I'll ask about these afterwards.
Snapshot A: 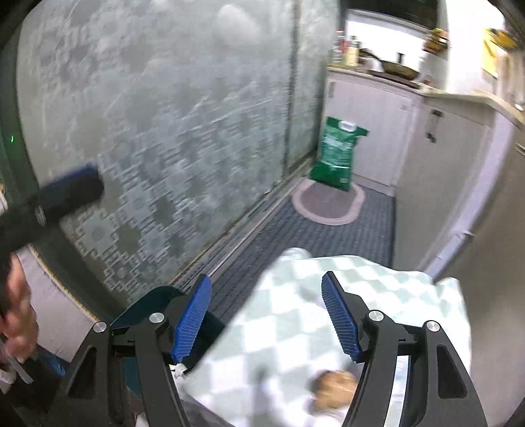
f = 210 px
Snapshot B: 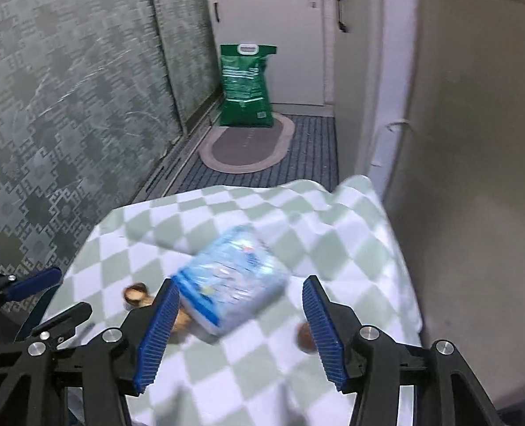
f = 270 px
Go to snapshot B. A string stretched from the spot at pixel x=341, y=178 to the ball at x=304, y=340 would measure 76.0 centimetres.
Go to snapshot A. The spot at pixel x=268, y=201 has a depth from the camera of 93.4 centimetres.
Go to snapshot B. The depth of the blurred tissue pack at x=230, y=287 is 17.9 centimetres.
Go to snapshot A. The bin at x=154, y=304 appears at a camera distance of 37.4 centimetres.
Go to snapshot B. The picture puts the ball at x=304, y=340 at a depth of 16.5 centimetres.
